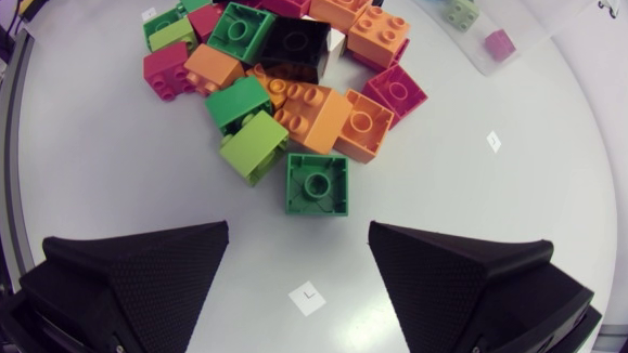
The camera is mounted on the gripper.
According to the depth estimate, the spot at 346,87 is 6.5 in from the camera.
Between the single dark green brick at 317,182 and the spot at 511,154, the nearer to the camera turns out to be the single dark green brick at 317,182.
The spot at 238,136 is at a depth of 4.6 in.
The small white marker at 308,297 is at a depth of 5.2 in.
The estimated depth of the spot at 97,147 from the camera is 5.2 in.
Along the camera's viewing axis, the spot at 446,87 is 7.0 in out.
